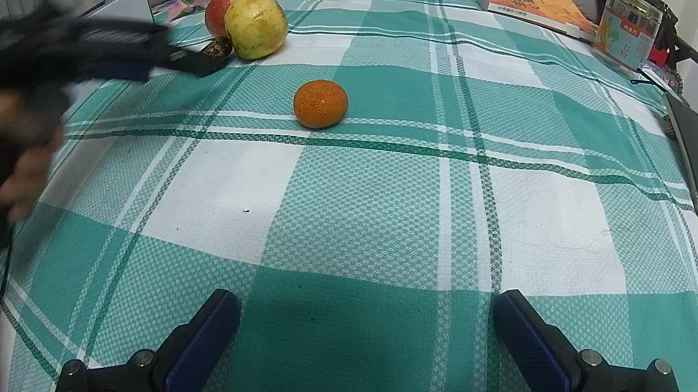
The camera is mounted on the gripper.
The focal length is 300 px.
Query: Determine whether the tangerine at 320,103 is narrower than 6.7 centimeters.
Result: Yes.
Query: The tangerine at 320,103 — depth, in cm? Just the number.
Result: 16.0
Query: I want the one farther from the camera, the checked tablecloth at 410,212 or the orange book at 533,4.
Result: orange book
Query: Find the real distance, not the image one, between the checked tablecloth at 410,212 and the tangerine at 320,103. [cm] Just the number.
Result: 7.8
